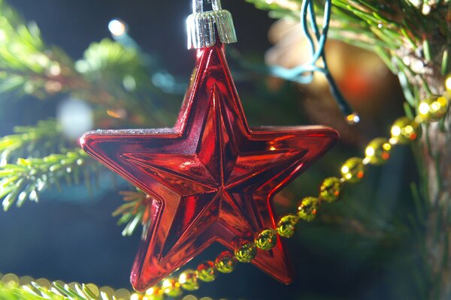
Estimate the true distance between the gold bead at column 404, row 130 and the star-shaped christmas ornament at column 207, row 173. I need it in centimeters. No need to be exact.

Around 5 cm, point to point.

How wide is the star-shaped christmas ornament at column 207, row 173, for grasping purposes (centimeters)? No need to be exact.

Maybe 6 cm.

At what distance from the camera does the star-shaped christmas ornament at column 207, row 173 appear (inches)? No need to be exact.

Estimated at 7 in.

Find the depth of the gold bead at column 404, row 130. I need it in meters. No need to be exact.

Approximately 0.18 m.

